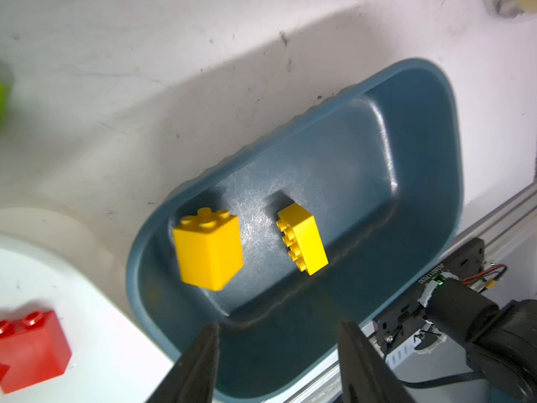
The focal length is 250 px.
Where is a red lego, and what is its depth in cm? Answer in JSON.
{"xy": [26, 343], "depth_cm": 15.3}
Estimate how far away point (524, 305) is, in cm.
25.8
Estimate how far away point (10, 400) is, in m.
0.171
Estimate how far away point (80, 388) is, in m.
0.189
